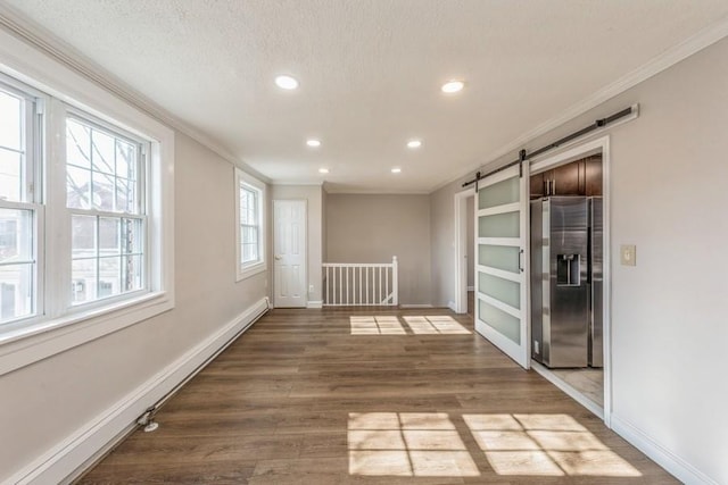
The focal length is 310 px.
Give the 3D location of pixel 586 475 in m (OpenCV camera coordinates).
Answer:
(1.24, 1.30, 1.71)

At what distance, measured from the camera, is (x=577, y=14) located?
1.40 meters

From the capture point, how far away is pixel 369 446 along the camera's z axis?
6.39 feet

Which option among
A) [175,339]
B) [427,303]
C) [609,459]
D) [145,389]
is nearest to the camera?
[609,459]

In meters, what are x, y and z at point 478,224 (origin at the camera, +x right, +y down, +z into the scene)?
(1.56, -0.25, 4.17)

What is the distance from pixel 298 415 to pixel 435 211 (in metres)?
5.26

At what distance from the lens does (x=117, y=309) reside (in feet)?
6.71

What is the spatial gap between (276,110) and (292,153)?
1.31 metres

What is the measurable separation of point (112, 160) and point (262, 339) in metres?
2.63

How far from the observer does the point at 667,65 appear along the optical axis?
1723 mm

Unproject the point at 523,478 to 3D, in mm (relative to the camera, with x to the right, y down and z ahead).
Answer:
(880, 1302, 1684)

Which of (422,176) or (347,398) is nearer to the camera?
(347,398)

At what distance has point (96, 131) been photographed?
206 centimetres

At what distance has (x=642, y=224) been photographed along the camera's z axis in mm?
1896

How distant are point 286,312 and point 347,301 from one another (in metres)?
1.27

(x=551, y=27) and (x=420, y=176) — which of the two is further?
(x=420, y=176)

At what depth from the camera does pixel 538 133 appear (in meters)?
2.89

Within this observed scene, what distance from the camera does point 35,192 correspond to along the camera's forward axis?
5.29ft

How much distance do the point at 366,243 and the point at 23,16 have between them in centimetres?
616

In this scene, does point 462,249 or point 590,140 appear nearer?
point 590,140

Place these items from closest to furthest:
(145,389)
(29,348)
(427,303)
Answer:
(29,348), (145,389), (427,303)

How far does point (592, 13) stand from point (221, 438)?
3.13 m

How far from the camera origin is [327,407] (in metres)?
2.40
